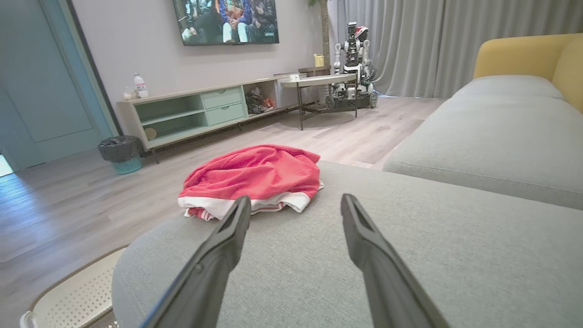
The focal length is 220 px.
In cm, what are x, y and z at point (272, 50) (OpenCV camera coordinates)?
(-22.0, -131.8, 263.1)

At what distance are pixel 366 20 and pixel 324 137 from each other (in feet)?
7.584

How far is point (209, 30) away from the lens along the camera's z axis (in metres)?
2.045

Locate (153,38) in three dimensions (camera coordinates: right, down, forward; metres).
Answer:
(-1.137, -1.026, 1.821)

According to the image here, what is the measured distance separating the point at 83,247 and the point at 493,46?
10.151 ft

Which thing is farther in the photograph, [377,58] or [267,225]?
[377,58]

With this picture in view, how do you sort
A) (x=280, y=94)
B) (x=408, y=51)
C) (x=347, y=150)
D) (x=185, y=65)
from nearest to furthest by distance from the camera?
1. (x=347, y=150)
2. (x=185, y=65)
3. (x=280, y=94)
4. (x=408, y=51)

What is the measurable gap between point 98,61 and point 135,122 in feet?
1.759

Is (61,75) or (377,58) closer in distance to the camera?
(61,75)

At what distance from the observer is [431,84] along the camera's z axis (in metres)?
2.913

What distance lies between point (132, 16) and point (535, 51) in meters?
3.120

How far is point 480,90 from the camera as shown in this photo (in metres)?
1.253

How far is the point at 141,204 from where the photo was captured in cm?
126.7

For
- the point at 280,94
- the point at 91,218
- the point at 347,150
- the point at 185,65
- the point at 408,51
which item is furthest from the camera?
the point at 408,51

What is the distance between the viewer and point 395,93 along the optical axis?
10.678ft

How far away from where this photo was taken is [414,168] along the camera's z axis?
0.576 meters

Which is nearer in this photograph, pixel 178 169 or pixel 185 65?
pixel 178 169

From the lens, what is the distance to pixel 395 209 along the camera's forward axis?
1.110 feet

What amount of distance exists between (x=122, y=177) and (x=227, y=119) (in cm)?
98.8

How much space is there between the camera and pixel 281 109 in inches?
100.62

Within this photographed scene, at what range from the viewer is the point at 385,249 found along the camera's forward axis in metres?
0.074

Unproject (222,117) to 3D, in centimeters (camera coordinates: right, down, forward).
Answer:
(-64.9, -43.1, 214.6)

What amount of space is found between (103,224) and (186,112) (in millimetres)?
1164
